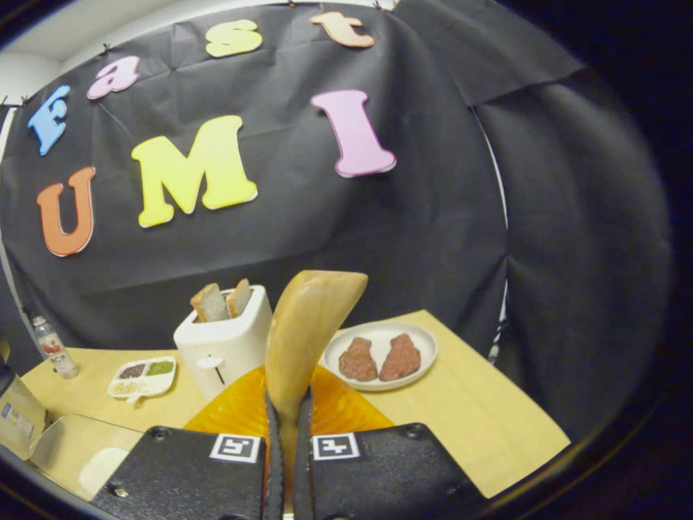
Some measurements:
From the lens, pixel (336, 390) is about 108 mm away.
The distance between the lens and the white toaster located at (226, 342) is 299 mm.
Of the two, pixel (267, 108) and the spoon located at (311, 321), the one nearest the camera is the spoon located at (311, 321).
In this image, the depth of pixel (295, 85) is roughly 598 mm.
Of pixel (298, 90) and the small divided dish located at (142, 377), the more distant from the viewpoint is pixel (298, 90).
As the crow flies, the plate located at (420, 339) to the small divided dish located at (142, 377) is 577 mm.
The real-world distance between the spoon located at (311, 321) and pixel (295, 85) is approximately 800 mm.
